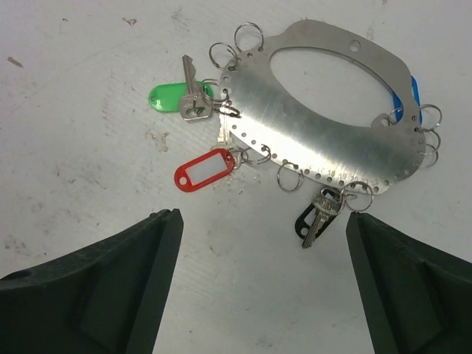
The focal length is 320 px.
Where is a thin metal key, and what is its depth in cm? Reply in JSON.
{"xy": [195, 108], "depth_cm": 24.5}
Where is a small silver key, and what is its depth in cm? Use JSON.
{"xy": [327, 206], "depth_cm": 25.7}
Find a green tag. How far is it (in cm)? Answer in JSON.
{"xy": [164, 95], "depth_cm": 24.8}
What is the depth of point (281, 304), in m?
0.255
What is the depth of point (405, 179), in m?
0.266
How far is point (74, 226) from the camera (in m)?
0.244
